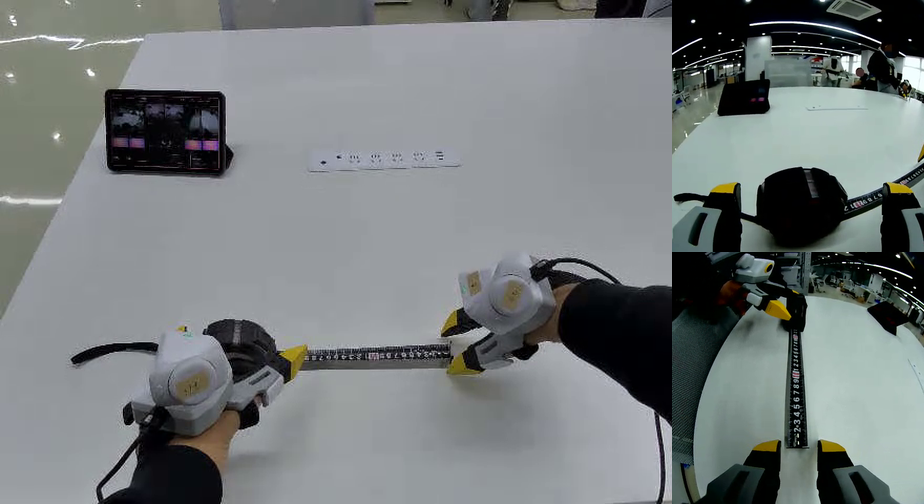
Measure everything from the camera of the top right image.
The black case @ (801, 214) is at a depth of 0.073 m.
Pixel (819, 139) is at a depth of 0.303 m.
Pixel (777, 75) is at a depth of 1.116 m.
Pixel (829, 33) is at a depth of 4.094 m.
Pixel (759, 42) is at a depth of 4.437 m.
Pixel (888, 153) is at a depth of 0.233 m.
